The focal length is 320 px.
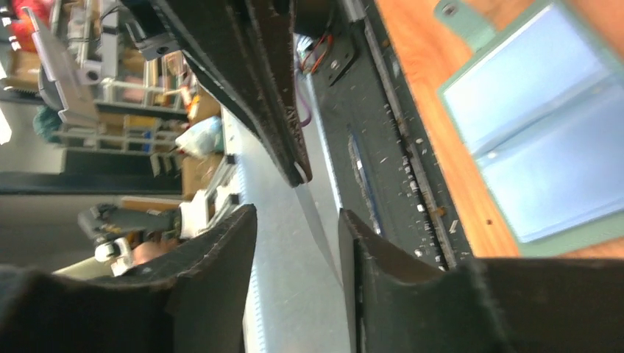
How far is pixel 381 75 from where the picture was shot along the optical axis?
1.194 feet

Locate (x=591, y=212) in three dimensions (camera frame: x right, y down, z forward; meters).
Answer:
(0.167, 0.023, 0.185)

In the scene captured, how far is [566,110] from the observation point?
198 mm

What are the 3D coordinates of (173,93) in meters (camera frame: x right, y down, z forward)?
(-1.769, -1.058, 4.101)

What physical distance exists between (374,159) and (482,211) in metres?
0.136

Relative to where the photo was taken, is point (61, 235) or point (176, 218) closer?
point (176, 218)

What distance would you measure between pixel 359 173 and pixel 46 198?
193.30 inches

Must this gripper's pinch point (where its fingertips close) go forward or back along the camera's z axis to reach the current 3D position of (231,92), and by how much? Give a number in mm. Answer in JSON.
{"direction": "back", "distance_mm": 30}

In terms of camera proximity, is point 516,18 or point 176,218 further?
point 176,218

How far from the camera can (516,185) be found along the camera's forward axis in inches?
8.74

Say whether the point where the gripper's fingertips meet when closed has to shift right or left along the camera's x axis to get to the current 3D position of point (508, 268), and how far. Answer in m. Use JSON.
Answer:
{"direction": "right", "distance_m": 0.028}

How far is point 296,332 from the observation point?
504 millimetres

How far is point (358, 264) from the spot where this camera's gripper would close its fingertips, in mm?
65

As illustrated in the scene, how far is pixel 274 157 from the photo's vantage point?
14.0cm

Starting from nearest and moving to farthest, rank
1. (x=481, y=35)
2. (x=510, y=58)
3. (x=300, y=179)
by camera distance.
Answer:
(x=300, y=179), (x=510, y=58), (x=481, y=35)

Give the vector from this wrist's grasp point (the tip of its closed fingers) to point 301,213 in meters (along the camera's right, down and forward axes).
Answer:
(-0.006, 0.044, 0.356)

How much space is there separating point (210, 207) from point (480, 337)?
1010 millimetres

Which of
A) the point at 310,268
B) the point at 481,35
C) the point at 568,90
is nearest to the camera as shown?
the point at 568,90

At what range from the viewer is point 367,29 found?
0.387 metres

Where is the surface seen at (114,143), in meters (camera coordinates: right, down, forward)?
(-3.175, -0.507, 5.118)

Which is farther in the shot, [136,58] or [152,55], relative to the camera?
[136,58]

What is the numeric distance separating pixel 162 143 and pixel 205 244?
18.865ft

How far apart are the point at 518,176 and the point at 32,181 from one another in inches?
203.64

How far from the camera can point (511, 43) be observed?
0.229 metres

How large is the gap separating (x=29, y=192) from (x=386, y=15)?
500.1cm

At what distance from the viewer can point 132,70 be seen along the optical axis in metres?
3.918

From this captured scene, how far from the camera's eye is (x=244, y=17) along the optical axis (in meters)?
0.106
